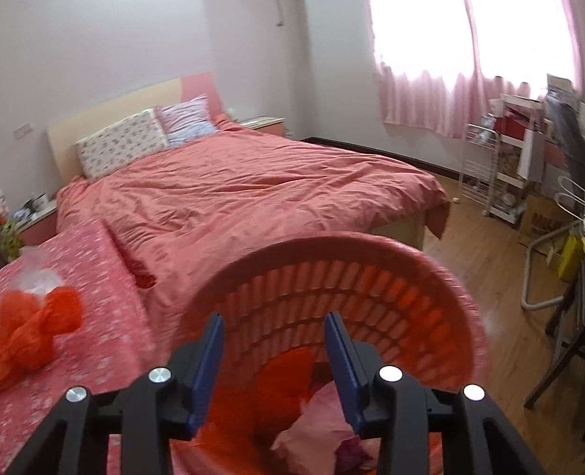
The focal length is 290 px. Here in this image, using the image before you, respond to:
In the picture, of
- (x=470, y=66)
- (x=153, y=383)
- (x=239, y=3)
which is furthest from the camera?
(x=239, y=3)

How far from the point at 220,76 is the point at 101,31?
4.006ft

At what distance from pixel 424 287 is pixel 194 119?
233.7 centimetres

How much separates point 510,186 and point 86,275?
215.9 centimetres

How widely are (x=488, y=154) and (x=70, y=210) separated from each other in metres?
2.78

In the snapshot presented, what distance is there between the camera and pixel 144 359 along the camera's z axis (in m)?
0.21

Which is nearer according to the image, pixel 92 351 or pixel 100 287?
pixel 92 351

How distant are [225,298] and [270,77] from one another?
2947 mm

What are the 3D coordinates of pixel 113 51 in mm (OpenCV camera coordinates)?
(-1424, -1561, 1667)

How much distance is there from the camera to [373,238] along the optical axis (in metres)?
0.31

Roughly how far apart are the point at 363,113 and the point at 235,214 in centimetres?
218.3

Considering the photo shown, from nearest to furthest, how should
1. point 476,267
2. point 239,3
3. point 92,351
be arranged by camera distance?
point 92,351 → point 476,267 → point 239,3

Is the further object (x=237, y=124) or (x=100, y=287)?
(x=237, y=124)

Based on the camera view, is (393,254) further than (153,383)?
Yes

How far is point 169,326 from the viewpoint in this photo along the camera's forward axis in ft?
0.76

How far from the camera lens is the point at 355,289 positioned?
13.51 inches

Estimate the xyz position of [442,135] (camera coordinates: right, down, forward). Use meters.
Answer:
(1.182, -0.809, 1.956)

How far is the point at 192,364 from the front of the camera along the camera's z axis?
0.265 feet

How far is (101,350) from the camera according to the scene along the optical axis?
0.20m

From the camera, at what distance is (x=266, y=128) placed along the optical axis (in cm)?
245.7

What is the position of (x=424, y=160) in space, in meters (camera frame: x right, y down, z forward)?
(1.160, -0.680, 2.293)

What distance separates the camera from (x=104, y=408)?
5.8 cm

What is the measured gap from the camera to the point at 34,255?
370 mm
